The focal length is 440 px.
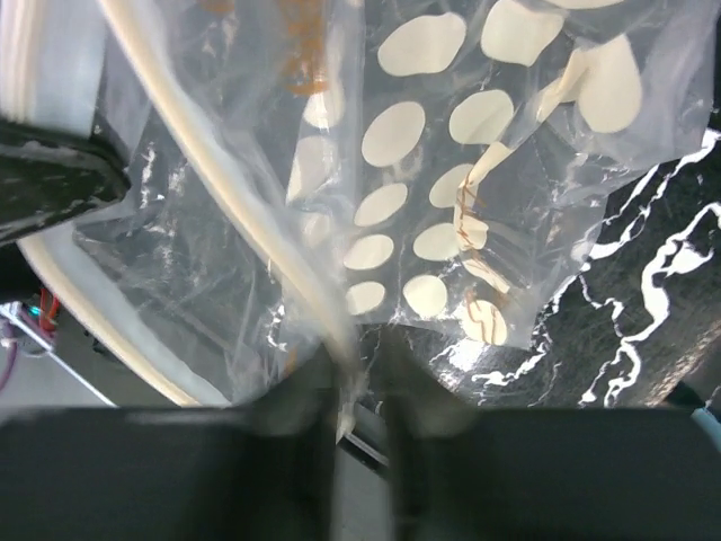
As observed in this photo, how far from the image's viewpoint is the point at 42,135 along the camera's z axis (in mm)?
75

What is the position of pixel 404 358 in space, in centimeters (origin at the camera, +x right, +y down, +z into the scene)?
(1.0, 2.0, 10.8)

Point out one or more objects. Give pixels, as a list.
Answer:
- zipper (225, 186)

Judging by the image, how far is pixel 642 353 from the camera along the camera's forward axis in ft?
0.847

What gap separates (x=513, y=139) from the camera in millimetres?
219

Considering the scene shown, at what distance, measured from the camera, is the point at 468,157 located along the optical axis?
222mm

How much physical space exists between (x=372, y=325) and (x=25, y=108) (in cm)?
25.6

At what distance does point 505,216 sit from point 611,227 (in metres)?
0.065

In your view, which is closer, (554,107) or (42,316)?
(554,107)

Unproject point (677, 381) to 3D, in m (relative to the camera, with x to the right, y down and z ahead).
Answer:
(0.182, 0.062, 0.254)

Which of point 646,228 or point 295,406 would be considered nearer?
point 295,406

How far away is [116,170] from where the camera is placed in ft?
0.280

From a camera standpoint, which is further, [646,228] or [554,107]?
[646,228]

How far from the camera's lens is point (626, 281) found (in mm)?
254

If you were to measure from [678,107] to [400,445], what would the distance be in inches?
9.79

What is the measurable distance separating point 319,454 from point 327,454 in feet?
0.049

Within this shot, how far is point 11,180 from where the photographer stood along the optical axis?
0.075 meters

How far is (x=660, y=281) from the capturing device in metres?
0.248
